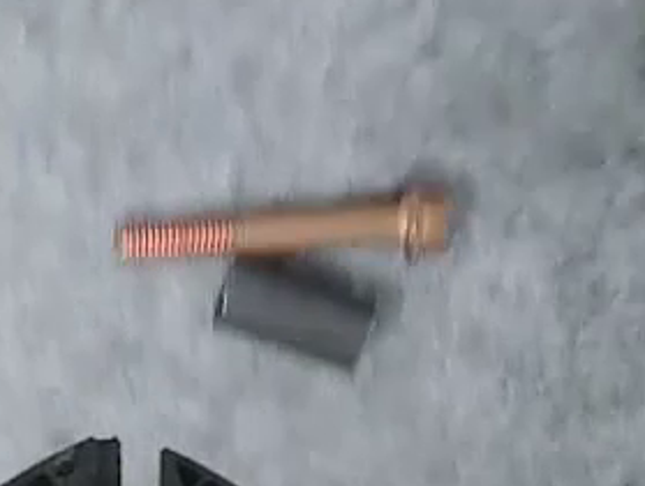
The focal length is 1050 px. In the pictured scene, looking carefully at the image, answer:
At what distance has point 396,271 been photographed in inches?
9.75

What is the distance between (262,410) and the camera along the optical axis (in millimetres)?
249

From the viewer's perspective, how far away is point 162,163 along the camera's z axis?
236 millimetres

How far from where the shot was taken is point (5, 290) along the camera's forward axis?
0.777ft

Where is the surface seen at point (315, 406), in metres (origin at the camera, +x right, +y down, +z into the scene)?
(-0.002, 0.039, 0.250)

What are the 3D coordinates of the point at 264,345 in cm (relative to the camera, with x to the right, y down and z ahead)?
(-1.3, 2.4, 24.7)

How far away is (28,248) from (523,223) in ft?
0.373

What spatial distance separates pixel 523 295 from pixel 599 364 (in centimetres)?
2.5

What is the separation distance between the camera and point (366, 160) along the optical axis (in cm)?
24.3

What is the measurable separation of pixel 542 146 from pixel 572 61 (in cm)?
1.9

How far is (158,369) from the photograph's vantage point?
0.801 feet

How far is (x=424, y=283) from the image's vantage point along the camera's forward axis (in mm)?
249

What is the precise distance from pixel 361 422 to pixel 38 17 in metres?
0.120

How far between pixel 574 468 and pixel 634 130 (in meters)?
0.080

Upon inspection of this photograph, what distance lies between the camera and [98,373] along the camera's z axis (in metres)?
0.243

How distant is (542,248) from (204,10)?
94 millimetres

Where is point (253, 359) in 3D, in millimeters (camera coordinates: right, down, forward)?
(-16, 28, 247)

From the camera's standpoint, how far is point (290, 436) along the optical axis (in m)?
0.251
